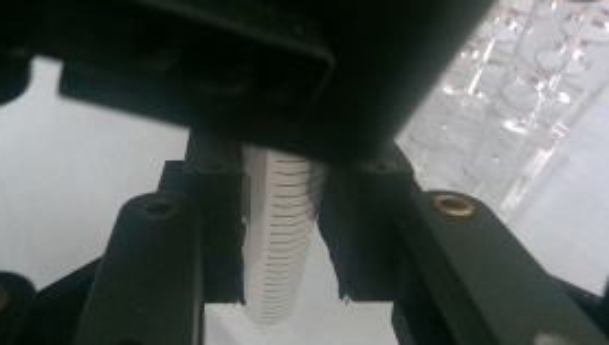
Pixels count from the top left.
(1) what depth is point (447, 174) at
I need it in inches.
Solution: Approximately 7.5 inches
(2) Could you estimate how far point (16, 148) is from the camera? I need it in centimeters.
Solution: Approximately 21.7 centimeters
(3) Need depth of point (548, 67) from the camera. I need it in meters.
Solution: Approximately 0.167 meters
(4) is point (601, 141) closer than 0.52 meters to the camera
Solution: Yep
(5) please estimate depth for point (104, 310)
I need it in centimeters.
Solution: Approximately 5.6 centimeters
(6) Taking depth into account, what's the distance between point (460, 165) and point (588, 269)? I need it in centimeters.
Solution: Approximately 6.8 centimeters
